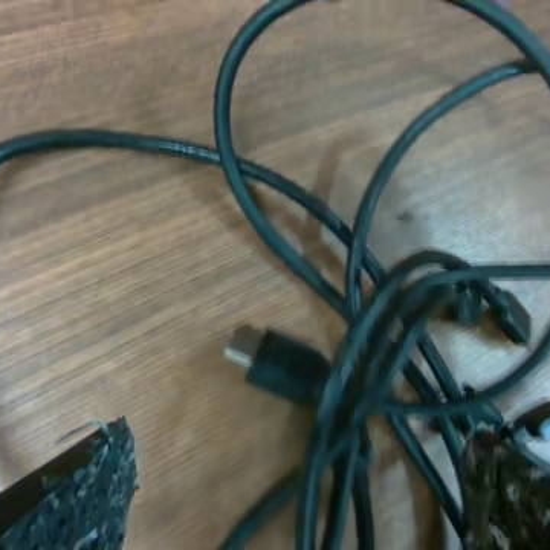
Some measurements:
how much further does the gripper need to advance to be level with the small plug @ <286, 367>
Answer in a sentence.
The remaining forward travel before the fingers are even with the small plug @ <286, 367> is 6.3 centimetres.

By how much, and which way, is the small plug @ <286, 367> off to the side of the gripper? Answer in a sentence.
I need to move sideways to line up with the small plug @ <286, 367>, and the move is 0.6 centimetres to the left.

